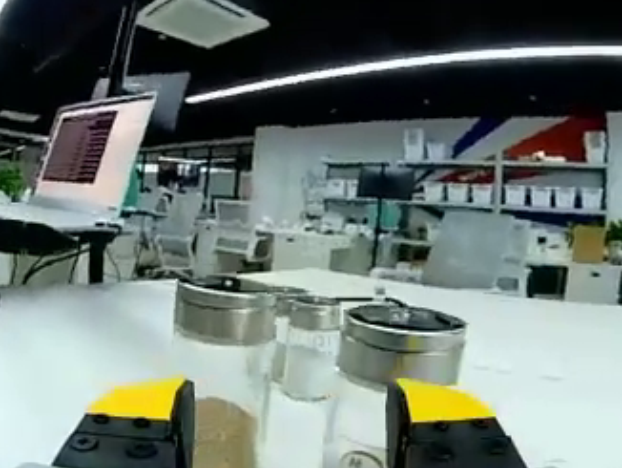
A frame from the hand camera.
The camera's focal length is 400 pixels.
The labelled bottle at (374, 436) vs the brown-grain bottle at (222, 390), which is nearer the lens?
The labelled bottle.

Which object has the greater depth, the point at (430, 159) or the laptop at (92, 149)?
The point at (430, 159).

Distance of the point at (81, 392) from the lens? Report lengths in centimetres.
~27.9cm.

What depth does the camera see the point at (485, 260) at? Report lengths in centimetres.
~174.5cm.

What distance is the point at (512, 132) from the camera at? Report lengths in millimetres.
~4814mm.

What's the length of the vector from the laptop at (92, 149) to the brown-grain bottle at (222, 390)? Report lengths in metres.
~0.690m.

